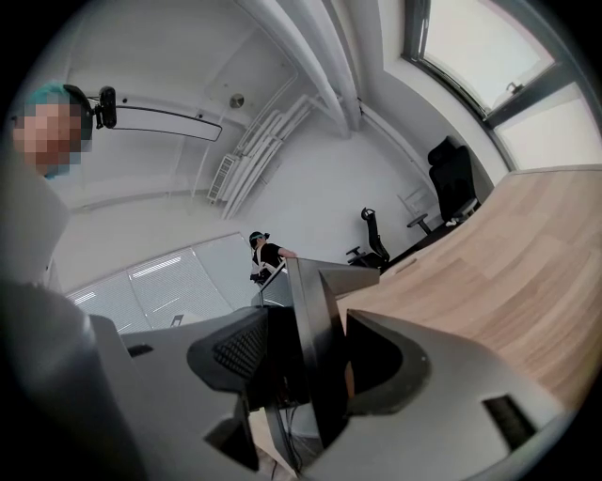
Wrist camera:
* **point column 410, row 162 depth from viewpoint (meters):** 1.35
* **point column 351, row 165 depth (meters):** 1.96
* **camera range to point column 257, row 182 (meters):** 2.74
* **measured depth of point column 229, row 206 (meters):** 2.53
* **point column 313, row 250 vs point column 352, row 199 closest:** point column 352, row 199
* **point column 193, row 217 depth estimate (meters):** 2.33
